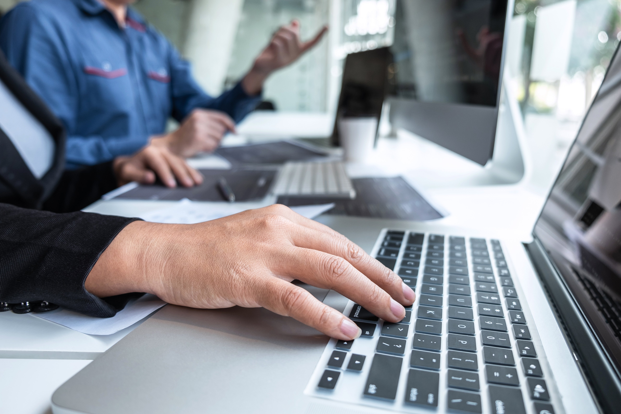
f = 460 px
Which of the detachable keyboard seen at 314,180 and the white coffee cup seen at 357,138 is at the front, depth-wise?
the detachable keyboard

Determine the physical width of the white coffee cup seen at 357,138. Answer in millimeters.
around 78 mm

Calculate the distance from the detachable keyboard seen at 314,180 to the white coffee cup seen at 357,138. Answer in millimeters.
around 204 mm

